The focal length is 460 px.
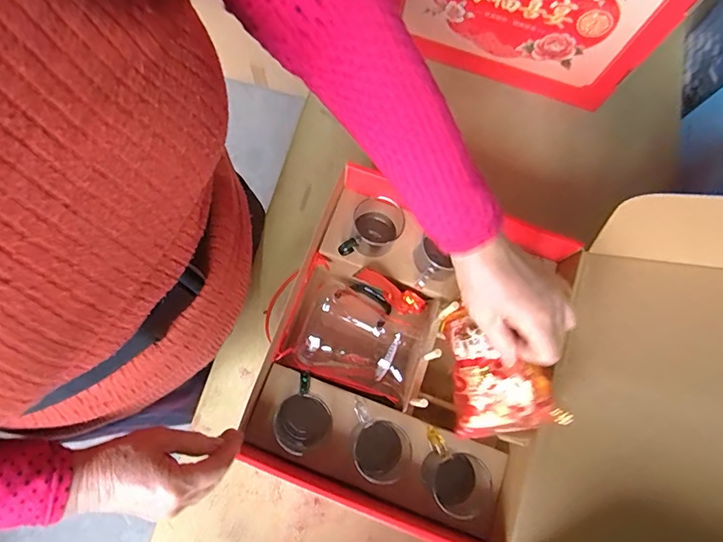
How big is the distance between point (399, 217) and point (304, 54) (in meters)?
0.253

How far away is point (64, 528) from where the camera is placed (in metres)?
1.075

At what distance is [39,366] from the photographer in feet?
0.683

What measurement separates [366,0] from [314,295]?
31.2 cm

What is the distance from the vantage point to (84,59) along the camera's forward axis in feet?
0.568

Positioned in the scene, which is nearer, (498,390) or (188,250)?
(188,250)

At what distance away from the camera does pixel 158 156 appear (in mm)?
216

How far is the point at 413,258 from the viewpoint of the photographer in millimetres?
547

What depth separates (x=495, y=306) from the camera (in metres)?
0.403

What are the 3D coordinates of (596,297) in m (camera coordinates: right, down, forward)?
(0.245, 0.028, 0.510)

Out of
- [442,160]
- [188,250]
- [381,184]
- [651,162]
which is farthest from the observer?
[651,162]

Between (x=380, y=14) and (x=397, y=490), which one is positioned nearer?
(x=380, y=14)

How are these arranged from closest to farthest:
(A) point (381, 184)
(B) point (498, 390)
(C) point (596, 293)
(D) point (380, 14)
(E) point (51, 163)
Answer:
(E) point (51, 163)
(D) point (380, 14)
(B) point (498, 390)
(C) point (596, 293)
(A) point (381, 184)

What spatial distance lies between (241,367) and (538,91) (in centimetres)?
56.1

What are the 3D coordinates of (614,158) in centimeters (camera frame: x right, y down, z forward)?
(34.9, -15.7, 67.9)

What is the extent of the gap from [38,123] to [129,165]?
4.2 centimetres

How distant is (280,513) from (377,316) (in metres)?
0.255

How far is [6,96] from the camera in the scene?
0.153m

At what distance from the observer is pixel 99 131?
0.618ft

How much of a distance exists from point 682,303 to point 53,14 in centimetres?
54.4

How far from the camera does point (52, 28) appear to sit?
0.520 ft

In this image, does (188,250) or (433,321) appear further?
(433,321)

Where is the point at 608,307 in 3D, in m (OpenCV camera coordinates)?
(0.255, 0.038, 0.506)
